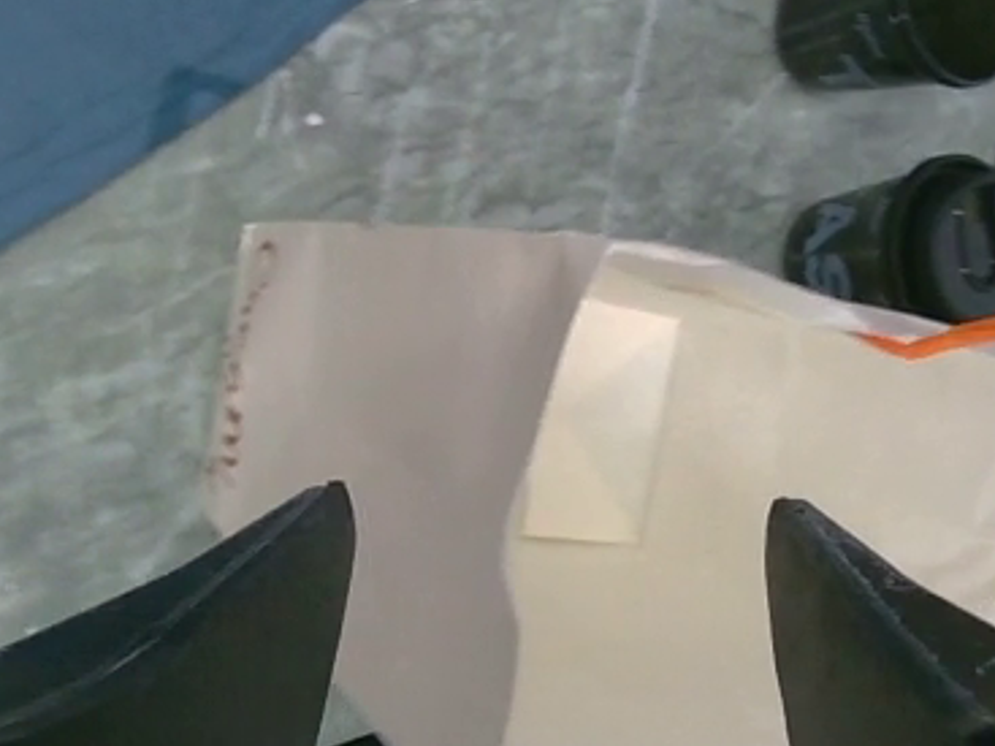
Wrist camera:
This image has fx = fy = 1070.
[request] Would the dark cup at (847, 20) be on the right or left hand side of a person looking over the camera's shoulder?
[reply] Right.
[request] Counting pixel columns from the left edge, does the dark cup at (847, 20) come after the middle column?
[reply] Yes.
